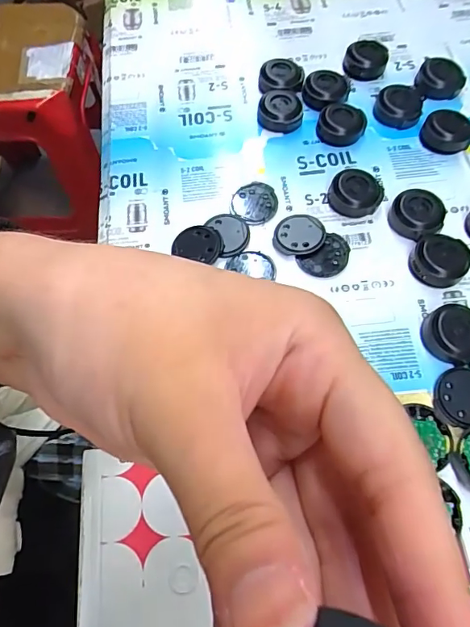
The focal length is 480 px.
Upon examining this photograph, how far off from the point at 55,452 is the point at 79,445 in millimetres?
19

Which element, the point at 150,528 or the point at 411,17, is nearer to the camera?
the point at 150,528

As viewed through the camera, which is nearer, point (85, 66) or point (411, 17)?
point (411, 17)

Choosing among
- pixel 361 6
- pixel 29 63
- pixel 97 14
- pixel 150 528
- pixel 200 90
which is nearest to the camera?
pixel 150 528

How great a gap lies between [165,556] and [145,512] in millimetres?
20

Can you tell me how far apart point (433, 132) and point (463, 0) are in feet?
0.511

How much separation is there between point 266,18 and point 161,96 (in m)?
0.117

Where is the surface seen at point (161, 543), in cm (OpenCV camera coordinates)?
(-3.3, 10.3, 22.0)

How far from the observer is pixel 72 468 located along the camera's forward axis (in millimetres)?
314

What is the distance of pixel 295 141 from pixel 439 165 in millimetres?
93

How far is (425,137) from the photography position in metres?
0.313

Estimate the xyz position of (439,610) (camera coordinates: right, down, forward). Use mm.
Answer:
(33, 47, 80)

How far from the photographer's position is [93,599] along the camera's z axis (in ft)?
0.685

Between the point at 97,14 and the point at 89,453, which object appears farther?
the point at 97,14

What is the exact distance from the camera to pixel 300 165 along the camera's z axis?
0.311 meters

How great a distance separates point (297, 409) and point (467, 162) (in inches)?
10.59

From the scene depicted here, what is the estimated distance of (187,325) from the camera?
99 millimetres

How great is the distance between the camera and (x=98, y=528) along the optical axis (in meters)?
0.221

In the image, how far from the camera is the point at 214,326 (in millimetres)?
101

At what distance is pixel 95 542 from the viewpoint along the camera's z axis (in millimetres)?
218

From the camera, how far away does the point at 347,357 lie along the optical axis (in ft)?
0.344

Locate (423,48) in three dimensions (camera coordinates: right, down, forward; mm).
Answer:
(139, -196, 350)

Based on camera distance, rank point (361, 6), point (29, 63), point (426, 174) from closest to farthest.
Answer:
1. point (426, 174)
2. point (361, 6)
3. point (29, 63)
